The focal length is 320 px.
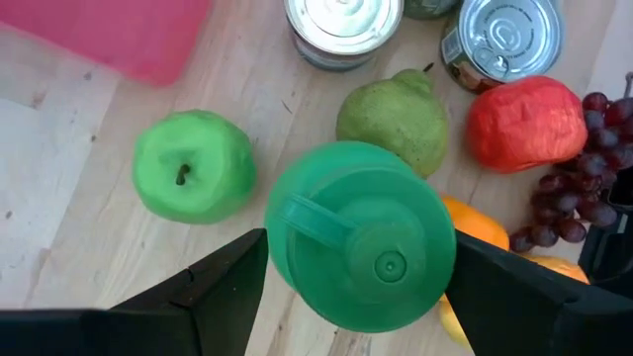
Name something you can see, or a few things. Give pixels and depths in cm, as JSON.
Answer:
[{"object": "green bottle", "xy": [361, 232], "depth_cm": 7.9}, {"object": "red fruit", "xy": [523, 125], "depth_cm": 20.9}, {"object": "green apple", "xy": [193, 178], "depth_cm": 18.7}, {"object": "pear", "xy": [393, 113], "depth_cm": 19.9}]

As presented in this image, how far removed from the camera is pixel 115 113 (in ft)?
0.826

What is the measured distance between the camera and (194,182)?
187 mm

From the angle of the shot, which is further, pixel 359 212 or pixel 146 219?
pixel 146 219

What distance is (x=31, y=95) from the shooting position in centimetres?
24.7

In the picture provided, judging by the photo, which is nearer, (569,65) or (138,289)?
(138,289)

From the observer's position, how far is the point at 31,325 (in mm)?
35

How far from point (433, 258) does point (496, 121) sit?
17.5cm

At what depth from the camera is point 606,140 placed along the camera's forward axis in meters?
0.234

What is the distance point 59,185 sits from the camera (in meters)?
0.248

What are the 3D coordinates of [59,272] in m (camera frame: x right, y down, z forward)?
(-0.203, 0.071, 0.248)

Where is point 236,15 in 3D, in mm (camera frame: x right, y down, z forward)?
(-67, -136, 260)

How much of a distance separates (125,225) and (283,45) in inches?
7.57

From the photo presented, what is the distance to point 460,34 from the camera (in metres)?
0.237

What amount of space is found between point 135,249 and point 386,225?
0.791 feet

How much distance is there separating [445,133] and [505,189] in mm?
109

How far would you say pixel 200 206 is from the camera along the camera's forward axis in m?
0.188

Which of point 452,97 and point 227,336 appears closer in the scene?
point 227,336
